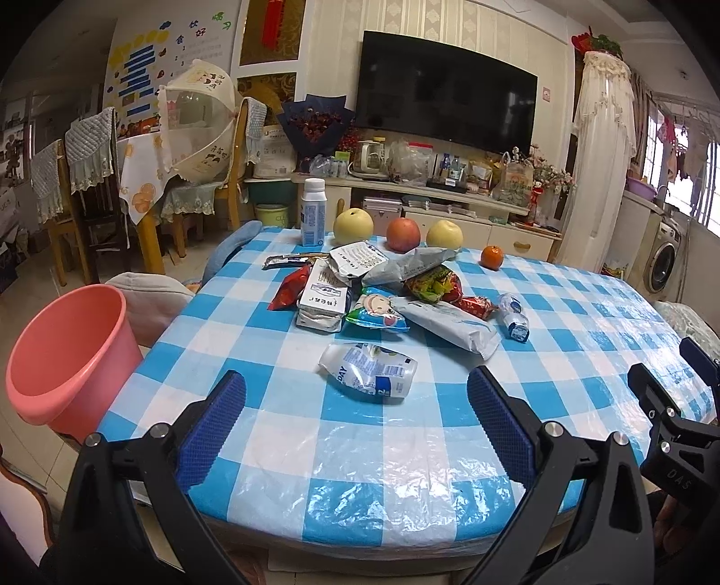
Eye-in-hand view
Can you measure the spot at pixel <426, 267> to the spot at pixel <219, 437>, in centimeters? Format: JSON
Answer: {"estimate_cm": 31.0}
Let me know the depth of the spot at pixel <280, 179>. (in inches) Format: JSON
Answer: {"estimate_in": 57.5}
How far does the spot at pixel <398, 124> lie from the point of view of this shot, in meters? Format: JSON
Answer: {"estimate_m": 1.468}
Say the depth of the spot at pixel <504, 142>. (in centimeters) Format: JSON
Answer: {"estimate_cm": 145.6}
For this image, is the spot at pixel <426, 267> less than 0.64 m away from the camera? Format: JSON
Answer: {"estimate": true}
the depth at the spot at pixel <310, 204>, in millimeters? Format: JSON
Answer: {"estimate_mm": 503}
